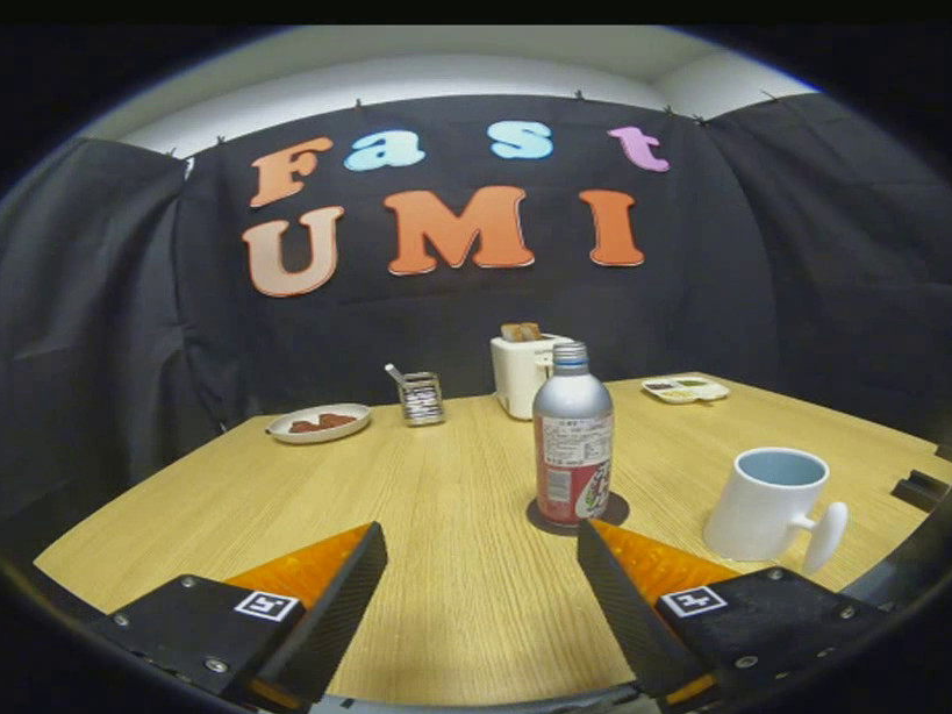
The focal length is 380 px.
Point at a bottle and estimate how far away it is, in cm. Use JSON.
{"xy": [573, 434], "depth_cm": 26.6}
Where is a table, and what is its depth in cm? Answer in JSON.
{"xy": [437, 521], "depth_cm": 32.9}
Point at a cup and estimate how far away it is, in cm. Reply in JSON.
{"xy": [768, 505], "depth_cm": 16.8}
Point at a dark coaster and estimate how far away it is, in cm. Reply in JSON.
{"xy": [617, 512], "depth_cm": 29.7}
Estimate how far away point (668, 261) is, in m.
0.713
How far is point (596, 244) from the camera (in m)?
0.719
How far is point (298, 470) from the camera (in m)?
0.488
